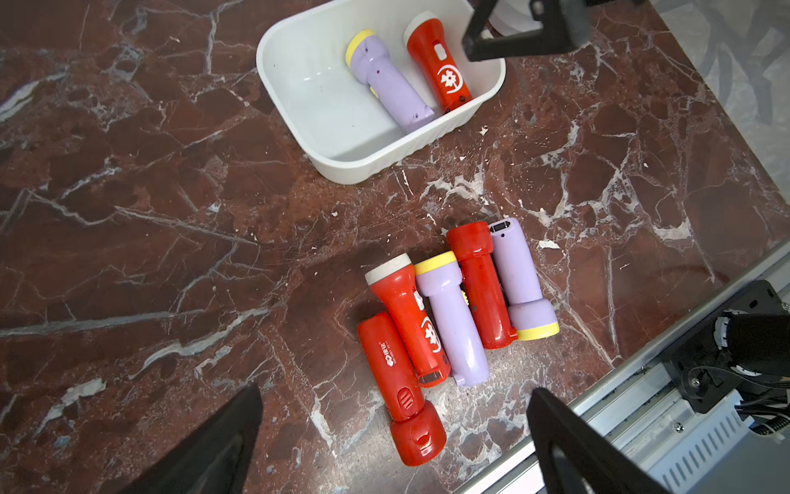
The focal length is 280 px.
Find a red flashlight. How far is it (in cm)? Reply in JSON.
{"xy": [470, 241], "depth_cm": 28.3}
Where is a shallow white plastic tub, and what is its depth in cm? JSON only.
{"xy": [347, 132], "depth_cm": 32.8}
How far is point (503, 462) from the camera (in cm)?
28.0
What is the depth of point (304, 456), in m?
0.26
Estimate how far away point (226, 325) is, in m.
0.27
